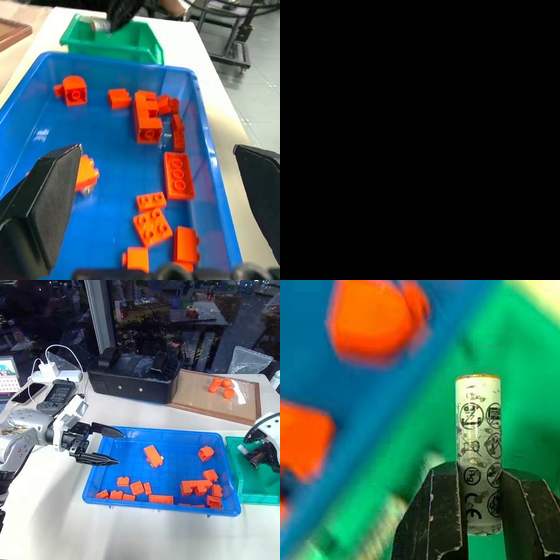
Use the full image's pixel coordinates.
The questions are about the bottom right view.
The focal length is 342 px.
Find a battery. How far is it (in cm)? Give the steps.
Position in the image: (479, 455)
Opposite edges: (477, 375), (479, 535)
Size in the image = sqrt((479 - 477)^2 + (535 - 375)^2) = 160 px
Actual size: about 4.7 cm
Depth = focal length * actual size / size in the image = 342 * 4.7 / 160 = 10.0 cm
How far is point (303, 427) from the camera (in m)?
0.158
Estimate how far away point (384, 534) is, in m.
0.147
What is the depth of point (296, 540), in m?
0.114
